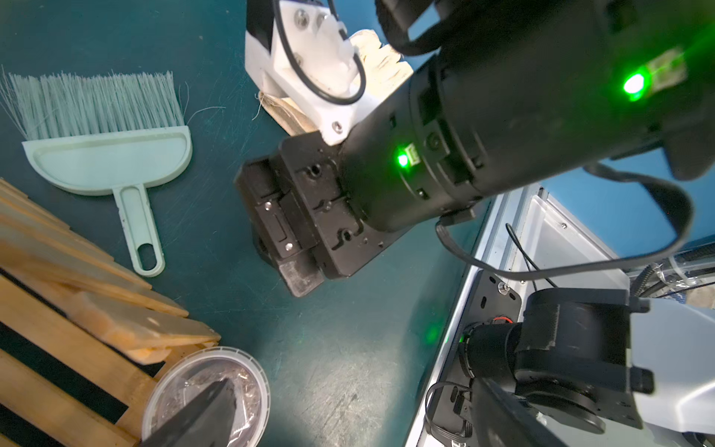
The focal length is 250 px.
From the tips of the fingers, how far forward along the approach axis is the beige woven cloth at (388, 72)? about 13.8 inches
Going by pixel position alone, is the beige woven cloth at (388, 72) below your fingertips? no
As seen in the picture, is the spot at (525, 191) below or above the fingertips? above
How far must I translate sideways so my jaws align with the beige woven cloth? right: 2.0 inches
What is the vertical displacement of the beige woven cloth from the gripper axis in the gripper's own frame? up: 5.1 inches
